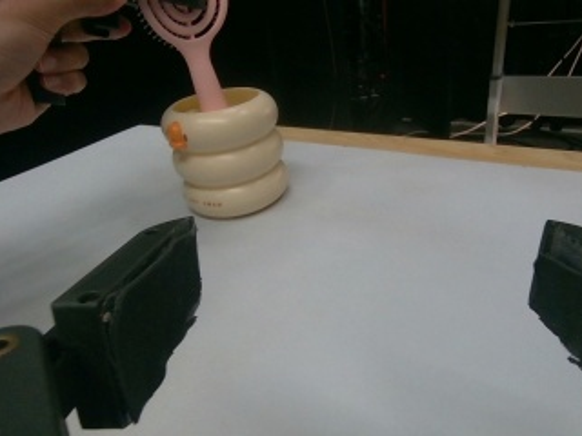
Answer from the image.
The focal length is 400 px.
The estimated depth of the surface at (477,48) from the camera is 156.2 cm.
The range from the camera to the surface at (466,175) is 37.1 cm.
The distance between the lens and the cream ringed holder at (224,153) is 33.5 cm.
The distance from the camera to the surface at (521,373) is 18.9 cm.
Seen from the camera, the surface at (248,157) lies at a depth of 34.1 cm.
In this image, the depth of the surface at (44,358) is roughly 6.1 cm.
